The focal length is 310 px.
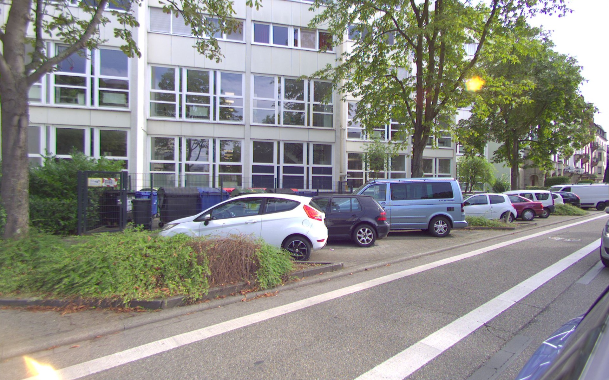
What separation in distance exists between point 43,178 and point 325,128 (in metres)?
13.7

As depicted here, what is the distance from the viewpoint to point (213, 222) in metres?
6.69

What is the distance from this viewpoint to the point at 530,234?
35.6ft

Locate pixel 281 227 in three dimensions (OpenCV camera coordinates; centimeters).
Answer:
(-40, 83, 661)

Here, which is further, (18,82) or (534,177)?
(534,177)

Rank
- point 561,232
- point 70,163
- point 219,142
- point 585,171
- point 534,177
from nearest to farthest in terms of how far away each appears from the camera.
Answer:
point 70,163 < point 561,232 < point 219,142 < point 534,177 < point 585,171

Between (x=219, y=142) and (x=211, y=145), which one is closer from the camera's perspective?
(x=211, y=145)

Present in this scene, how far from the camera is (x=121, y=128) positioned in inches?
594

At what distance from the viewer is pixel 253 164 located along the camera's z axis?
18.2 metres

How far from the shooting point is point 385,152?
21852 millimetres

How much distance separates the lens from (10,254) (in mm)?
4927

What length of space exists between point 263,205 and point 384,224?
11.8 ft

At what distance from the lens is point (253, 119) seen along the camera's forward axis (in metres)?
18.5

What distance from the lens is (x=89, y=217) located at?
10.8m

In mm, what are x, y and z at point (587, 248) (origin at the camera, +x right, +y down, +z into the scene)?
(7431, 1547, 8159)

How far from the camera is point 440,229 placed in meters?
10.5

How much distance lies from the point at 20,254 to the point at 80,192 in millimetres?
5348

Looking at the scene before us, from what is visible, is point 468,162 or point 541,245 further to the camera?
point 468,162

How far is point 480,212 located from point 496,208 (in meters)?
0.74

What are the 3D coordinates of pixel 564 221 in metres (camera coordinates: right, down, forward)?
(13.21, 1.71, 15.73)

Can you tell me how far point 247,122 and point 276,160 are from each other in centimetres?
264

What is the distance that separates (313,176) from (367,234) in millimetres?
10612

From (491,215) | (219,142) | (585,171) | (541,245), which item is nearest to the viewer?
(541,245)
